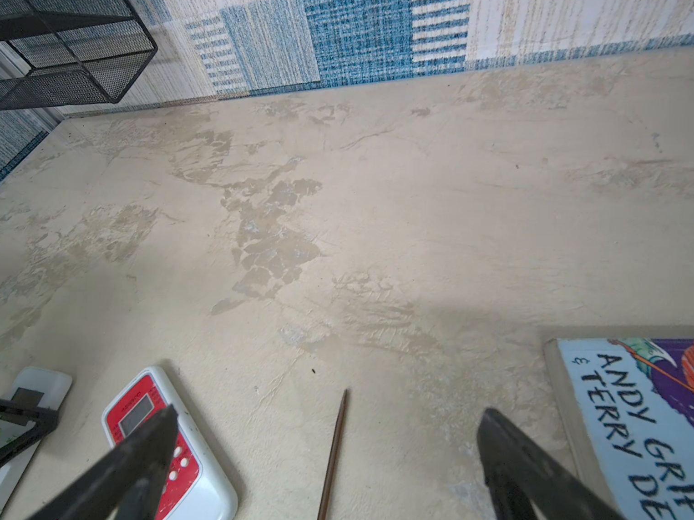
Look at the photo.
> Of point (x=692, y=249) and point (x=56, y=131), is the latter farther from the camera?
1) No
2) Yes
2
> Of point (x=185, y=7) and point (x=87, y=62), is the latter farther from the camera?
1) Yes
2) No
1
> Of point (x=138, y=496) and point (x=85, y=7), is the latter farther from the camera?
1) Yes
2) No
1
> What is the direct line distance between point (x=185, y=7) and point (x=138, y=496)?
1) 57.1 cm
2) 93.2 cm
1
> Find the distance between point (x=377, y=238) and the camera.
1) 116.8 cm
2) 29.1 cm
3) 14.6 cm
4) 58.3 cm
2
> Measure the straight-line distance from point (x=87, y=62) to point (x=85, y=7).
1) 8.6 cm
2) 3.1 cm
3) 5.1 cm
1
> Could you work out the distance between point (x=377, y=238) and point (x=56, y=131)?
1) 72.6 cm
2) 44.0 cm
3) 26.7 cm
1
